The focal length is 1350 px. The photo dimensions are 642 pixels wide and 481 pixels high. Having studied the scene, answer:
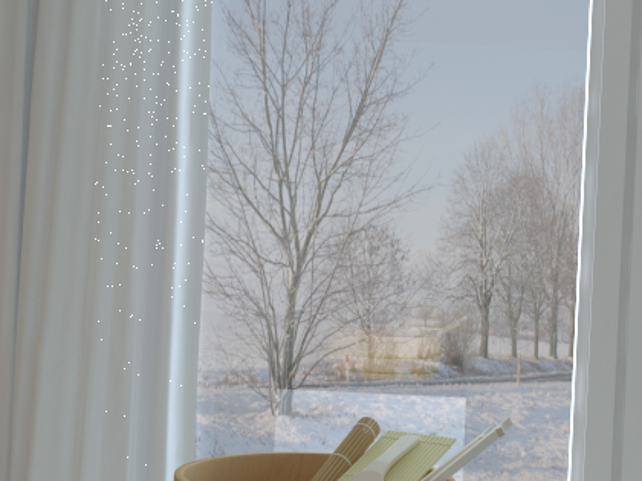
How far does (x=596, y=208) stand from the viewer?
3115 mm

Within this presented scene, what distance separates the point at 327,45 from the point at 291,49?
87 millimetres

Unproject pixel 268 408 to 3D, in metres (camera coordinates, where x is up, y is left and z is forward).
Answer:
(-0.39, 0.12, 3.21)

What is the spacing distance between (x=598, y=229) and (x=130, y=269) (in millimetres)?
1070

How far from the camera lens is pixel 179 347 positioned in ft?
10.1

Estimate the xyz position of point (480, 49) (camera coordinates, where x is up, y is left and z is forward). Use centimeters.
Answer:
(45, -38, 317)

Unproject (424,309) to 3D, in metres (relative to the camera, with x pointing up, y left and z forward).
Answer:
(-0.16, -0.24, 3.18)

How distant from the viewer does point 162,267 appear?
306 centimetres

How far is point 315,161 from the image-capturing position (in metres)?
3.20

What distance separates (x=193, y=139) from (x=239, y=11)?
0.35 meters

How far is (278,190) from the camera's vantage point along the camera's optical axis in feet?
10.5

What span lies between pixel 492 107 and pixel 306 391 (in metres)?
0.80

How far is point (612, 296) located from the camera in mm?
3113

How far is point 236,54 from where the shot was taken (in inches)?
127

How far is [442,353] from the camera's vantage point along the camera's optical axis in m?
3.18

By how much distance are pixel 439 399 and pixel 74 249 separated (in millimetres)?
903

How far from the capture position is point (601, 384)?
3.12m

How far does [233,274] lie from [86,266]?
350mm
